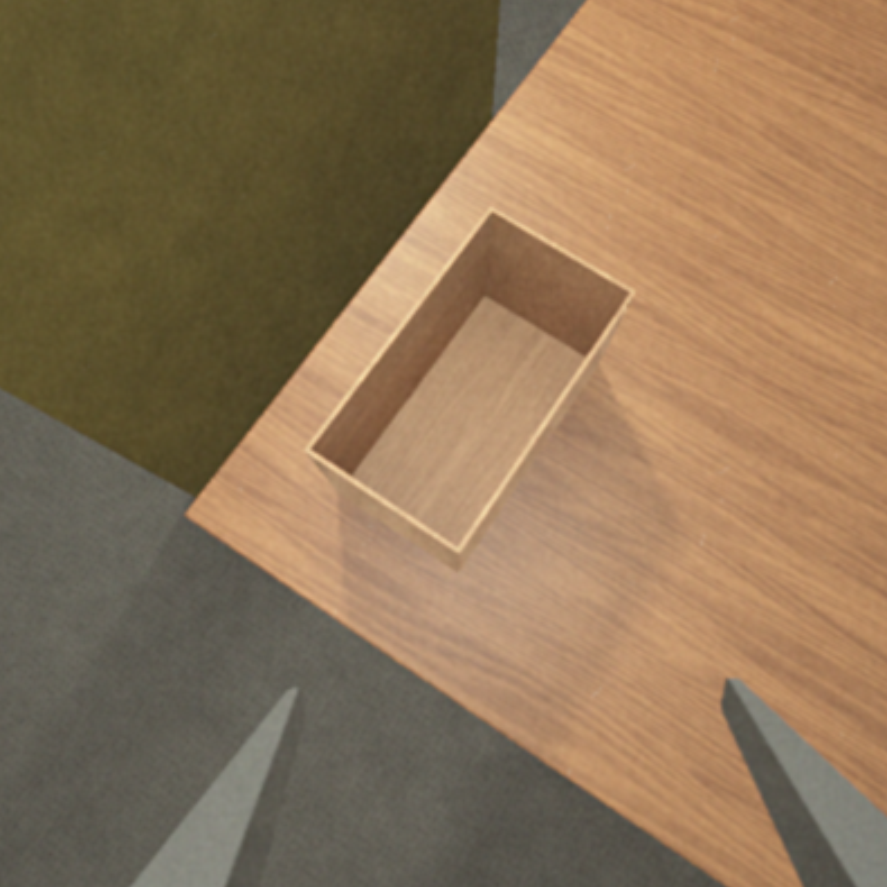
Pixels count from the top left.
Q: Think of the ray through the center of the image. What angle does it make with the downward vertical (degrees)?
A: 18
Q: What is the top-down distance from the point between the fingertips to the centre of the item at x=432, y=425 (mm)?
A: 205
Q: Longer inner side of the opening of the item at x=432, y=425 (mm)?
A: 231
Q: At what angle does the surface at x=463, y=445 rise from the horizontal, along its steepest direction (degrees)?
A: 0
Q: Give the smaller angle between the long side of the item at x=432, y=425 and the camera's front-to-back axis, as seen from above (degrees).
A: 38
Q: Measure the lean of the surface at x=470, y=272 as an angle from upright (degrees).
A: 0
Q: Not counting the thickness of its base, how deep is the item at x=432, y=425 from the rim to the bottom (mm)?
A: 119
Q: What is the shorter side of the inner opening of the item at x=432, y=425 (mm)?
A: 124
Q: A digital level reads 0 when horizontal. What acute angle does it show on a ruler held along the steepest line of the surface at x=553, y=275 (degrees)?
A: 90
